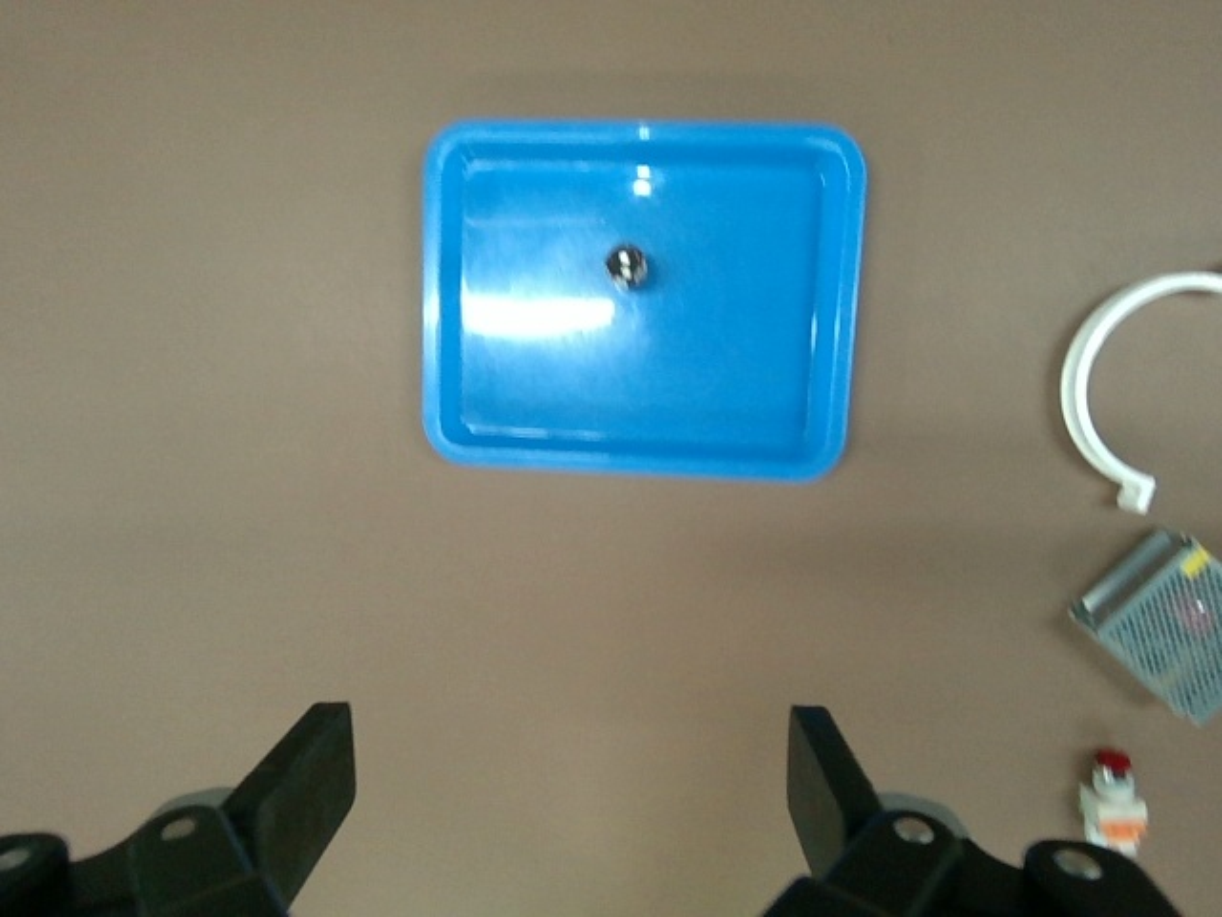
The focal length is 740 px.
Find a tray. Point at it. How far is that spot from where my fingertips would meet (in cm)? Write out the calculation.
Where the fingertips would meet: at (570, 746), depth ≈ 16.4 cm
Tray: at (726, 363), depth ≈ 59.6 cm
Forward = object depth - fingertip depth = 59.6 - 16.4 = 43.2 cm
Right of the fingertips ≈ 9.8 cm
Down from the fingertips ≈ -14.5 cm
Total distance = √(forward² + right² + down²) = √(43.2² + 9.8² + (-14.5)²) = 46.6 cm
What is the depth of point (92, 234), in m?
0.619
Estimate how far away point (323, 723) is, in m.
0.138
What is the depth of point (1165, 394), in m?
0.573
